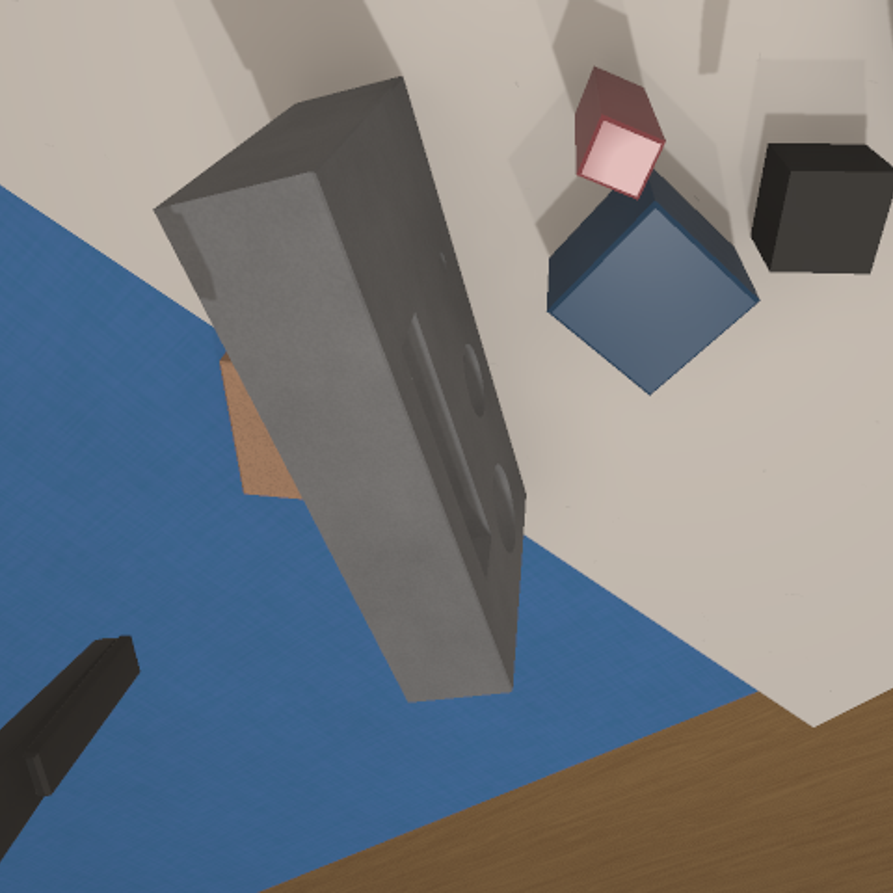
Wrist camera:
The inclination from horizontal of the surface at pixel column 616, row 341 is 0°.
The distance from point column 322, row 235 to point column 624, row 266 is 8.2 cm.
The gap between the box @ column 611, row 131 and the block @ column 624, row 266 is 0.8 cm.
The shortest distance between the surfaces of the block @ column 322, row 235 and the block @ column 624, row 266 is 2.8 cm.
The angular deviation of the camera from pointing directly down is 37°.
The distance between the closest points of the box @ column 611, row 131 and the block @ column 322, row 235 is 4.3 cm.
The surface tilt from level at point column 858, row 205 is 0°.
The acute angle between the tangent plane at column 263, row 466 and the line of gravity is 90°.
